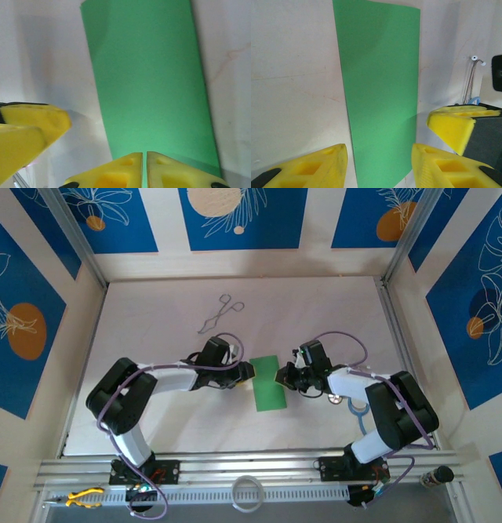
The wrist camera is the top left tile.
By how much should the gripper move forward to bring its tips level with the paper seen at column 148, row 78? Looks like 4.1 centimetres.
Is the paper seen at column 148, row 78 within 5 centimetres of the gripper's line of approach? yes
